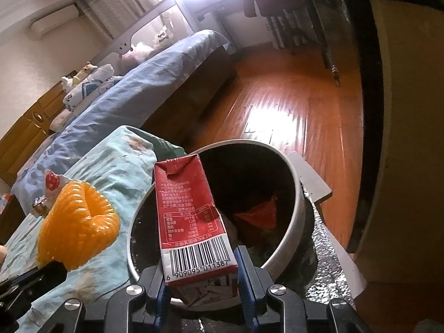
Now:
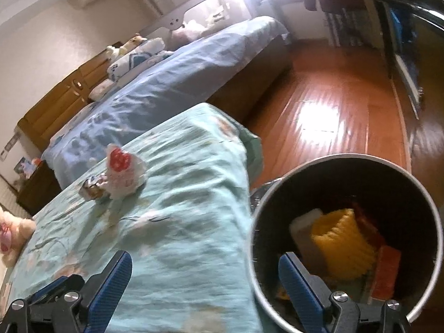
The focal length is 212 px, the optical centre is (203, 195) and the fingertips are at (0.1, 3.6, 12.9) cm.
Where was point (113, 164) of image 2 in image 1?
[48, 185]
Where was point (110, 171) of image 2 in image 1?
[46, 190]
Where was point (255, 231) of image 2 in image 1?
[135, 221]
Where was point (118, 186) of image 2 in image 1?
[53, 201]
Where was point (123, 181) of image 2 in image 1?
[56, 196]
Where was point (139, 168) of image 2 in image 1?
[66, 185]
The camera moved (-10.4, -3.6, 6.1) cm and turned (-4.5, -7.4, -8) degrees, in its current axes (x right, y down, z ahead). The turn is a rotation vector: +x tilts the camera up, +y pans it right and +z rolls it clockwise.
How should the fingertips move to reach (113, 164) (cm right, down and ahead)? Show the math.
Match in image 1: (48, 185)
Lens distortion: too large to triangulate
Depth ≈ 26.7 cm
Right of the camera ≈ -12.2 cm
Down from the camera ≈ -4.2 cm
From the fingertips = (right, down, depth) - fingertips = (-12.2, -4.2, 26.7) - (0.1, 3.6, 12.9) = (-12.3, -7.8, 13.8) cm
Between the fingers? no
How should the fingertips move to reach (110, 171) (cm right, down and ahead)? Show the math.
Match in image 1: (46, 190)
Lens distortion: too large to triangulate
Depth ≈ 26.7 cm
Right of the camera ≈ -12.6 cm
Down from the camera ≈ -3.4 cm
From the fingertips = (right, down, depth) - fingertips = (-12.6, -3.4, 26.7) - (0.1, 3.6, 12.9) = (-12.7, -7.0, 13.8) cm
Between the fingers? no
